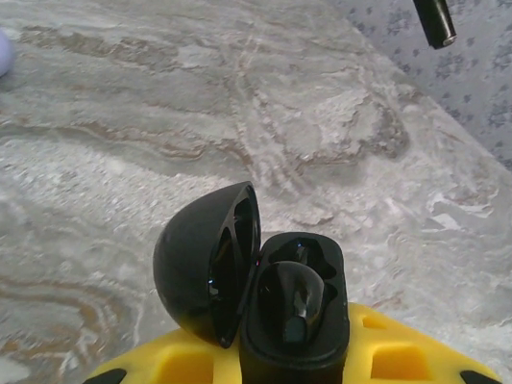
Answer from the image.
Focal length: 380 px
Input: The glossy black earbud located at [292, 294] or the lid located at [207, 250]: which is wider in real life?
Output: The lid.
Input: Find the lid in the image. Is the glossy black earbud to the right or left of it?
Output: Right.
